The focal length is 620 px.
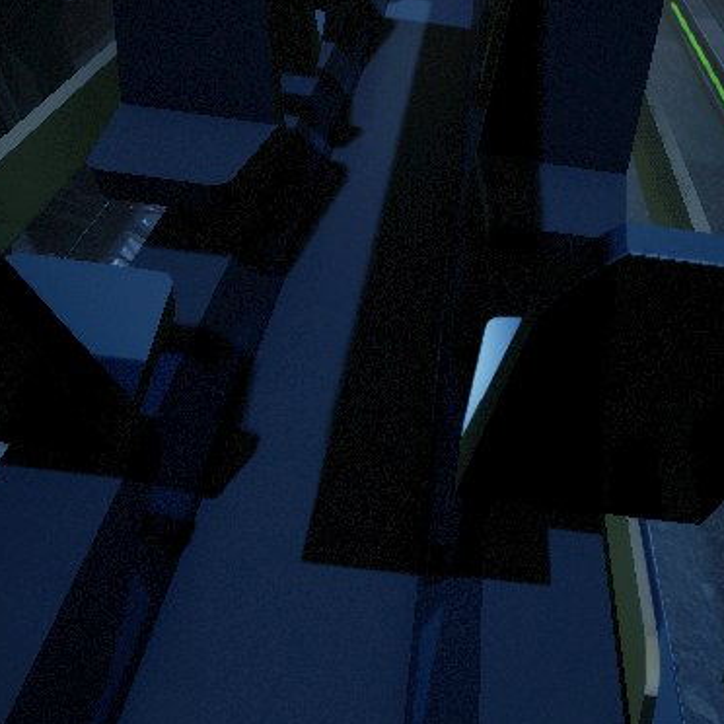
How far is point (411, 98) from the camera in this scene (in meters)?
3.47

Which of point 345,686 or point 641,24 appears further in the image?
point 641,24

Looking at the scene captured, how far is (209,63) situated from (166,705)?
1.85 m

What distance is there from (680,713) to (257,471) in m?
1.85

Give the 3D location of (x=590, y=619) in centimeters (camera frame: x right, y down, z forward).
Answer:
(52, 58, 134)

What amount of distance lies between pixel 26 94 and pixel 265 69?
5.12 meters

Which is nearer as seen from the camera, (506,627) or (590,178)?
(506,627)

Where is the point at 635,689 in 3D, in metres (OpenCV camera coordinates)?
(0.94, 1.12, 1.99)

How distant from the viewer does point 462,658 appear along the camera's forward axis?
1328mm

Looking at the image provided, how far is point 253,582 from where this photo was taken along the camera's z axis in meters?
1.58

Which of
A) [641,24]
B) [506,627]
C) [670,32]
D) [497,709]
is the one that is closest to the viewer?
[497,709]

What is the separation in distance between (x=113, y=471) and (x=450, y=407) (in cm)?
93

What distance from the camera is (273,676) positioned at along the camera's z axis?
4.69 ft

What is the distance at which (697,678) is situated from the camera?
5184mm

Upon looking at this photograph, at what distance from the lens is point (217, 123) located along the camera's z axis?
2170mm

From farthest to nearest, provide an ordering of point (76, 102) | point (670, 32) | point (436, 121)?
point (670, 32) > point (436, 121) > point (76, 102)

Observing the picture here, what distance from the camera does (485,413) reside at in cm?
106

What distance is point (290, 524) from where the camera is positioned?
1.69 metres

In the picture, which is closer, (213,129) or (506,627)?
(506,627)

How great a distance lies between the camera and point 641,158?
2.54 meters

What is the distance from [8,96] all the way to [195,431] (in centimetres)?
580

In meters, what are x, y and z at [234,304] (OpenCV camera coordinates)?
(-0.40, -0.19, 2.12)

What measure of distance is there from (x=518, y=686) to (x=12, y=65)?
6660mm
